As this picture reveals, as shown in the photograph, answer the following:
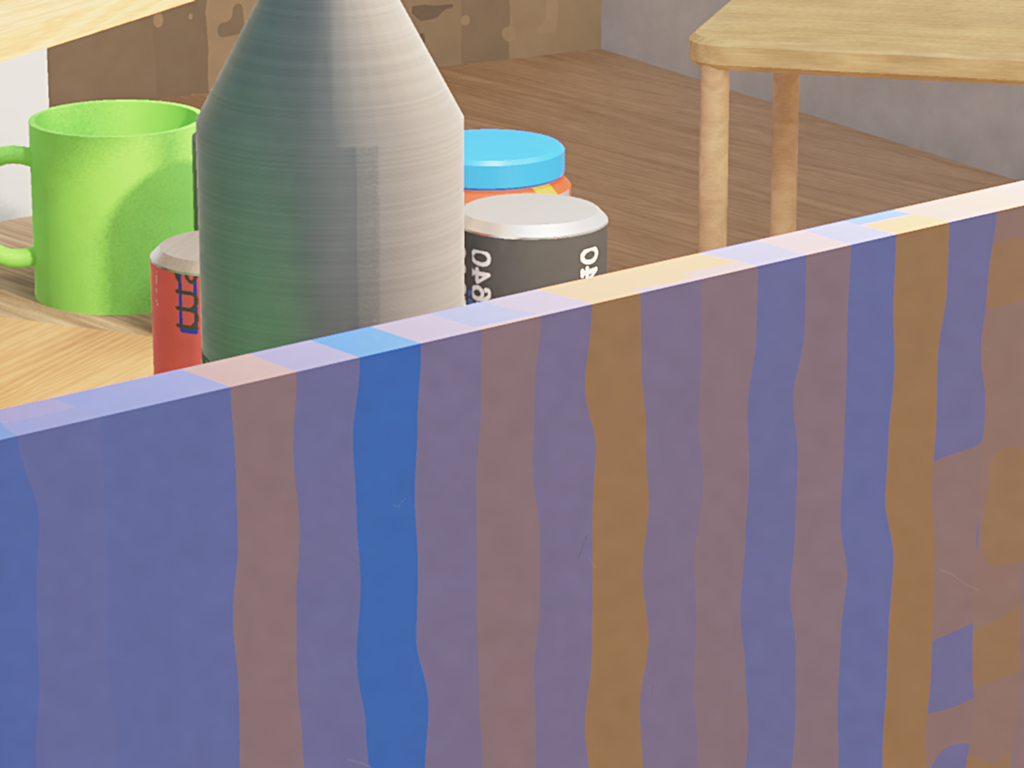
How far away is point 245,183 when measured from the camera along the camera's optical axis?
3.657 ft

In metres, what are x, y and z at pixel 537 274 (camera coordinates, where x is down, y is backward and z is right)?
(-0.046, -1.466, 0.011)

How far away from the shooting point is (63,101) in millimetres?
5230

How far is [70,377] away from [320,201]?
55.7 centimetres

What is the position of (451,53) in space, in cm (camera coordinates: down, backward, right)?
(-52.6, -554.7, -9.6)

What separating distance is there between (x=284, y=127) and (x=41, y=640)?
0.337 meters

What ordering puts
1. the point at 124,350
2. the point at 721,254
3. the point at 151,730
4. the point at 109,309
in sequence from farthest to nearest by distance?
the point at 109,309, the point at 124,350, the point at 721,254, the point at 151,730

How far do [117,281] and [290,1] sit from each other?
69.4 centimetres

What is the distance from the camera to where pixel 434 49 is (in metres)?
5.530

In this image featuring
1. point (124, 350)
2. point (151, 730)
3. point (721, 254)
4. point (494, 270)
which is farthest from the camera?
point (124, 350)

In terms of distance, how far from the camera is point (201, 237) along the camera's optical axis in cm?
114.4

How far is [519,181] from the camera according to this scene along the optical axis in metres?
1.684

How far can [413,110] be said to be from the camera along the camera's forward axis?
111.7 cm

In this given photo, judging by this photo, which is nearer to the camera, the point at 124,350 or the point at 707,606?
the point at 707,606

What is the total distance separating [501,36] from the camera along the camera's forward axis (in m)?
5.586

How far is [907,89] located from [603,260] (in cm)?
354.2

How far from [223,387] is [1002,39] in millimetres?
2587

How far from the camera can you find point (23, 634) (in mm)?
799

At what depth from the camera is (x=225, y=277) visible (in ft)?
3.711

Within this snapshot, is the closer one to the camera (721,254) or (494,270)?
(721,254)

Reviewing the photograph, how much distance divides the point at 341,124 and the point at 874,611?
24.3cm

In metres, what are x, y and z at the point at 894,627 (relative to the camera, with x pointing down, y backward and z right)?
(0.070, -1.001, 0.110)
